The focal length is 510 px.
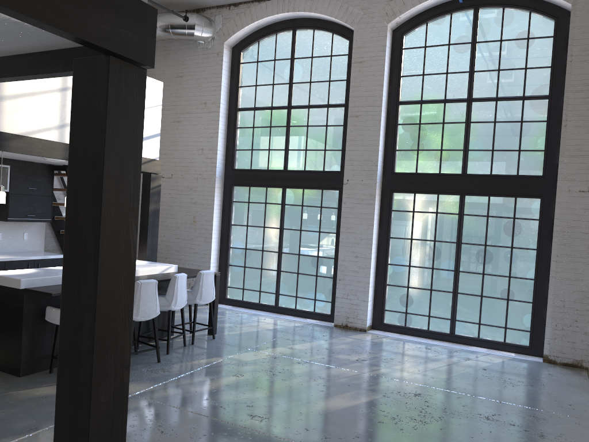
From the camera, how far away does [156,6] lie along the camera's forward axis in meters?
9.45

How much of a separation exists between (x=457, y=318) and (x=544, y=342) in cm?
123

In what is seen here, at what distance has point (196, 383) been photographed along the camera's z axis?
510cm

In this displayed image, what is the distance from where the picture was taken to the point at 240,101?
9380mm

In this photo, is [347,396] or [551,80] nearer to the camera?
[347,396]

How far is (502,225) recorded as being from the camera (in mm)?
7347

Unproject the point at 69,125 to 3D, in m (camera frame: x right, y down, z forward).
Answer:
(-2.61, -1.19, 5.91)

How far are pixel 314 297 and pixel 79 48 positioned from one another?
23.7 feet

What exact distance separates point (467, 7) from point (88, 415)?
7766 millimetres

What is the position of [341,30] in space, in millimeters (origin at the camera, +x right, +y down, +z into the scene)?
(783, -3275, 8413)

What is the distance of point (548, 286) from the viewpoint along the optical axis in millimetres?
7018

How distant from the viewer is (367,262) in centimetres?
792

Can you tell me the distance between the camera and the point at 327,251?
8.58 metres

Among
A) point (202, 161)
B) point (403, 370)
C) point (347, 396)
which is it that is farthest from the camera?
point (202, 161)

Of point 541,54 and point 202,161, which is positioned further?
point 202,161

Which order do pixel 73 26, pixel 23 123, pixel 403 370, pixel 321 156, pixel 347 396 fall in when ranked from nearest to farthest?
pixel 73 26
pixel 347 396
pixel 23 123
pixel 403 370
pixel 321 156

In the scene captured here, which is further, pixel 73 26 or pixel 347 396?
pixel 347 396

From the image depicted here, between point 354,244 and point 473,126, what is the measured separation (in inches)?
98.2

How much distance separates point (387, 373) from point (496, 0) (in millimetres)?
5469

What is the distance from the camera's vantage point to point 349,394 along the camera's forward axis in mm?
5071

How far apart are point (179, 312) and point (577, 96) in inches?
262

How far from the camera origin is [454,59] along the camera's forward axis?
7.66 meters

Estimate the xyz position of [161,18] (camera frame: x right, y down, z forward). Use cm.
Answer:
(-233, -370, 898)
